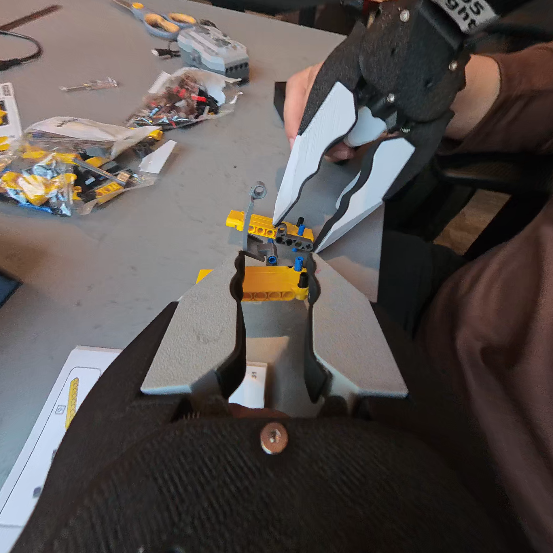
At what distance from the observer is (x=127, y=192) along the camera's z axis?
0.718 ft

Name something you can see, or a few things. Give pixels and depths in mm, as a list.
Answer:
- grey table (119, 269): 181 mm
- grey battery box (214, 49): 297 mm
- dark grey connector (261, 248): 162 mm
- instruction booklet (45, 419): 132 mm

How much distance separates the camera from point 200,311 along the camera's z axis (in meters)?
0.088

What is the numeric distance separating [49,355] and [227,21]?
0.602m

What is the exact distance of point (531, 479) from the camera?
0.571 ft

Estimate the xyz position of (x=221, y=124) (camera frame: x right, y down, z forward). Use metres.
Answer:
(-0.067, -0.185, 0.282)

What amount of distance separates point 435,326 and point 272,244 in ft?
0.727

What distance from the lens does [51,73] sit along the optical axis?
0.989 ft

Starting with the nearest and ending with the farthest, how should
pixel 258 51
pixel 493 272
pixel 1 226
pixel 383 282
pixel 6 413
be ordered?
pixel 6 413 < pixel 1 226 < pixel 493 272 < pixel 383 282 < pixel 258 51

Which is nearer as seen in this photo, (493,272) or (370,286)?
(370,286)

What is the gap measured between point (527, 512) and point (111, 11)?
84.3cm

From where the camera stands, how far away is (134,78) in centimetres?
31.3

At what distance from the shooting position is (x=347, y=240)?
0.214 metres

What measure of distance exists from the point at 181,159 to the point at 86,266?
0.142 m

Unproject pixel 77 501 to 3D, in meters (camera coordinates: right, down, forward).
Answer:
(-0.037, 0.042, 0.043)

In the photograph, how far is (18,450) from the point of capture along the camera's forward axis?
125 mm

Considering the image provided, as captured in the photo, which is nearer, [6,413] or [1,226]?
[6,413]

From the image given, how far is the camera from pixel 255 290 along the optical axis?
129 mm
